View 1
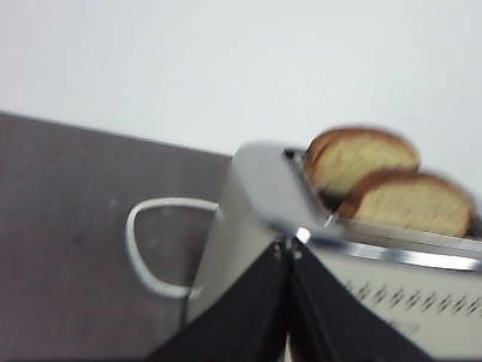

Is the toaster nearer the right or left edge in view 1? right
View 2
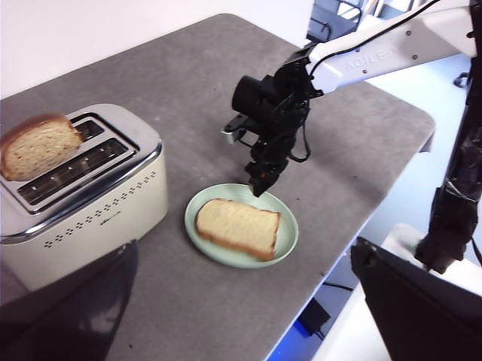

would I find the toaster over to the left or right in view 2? left
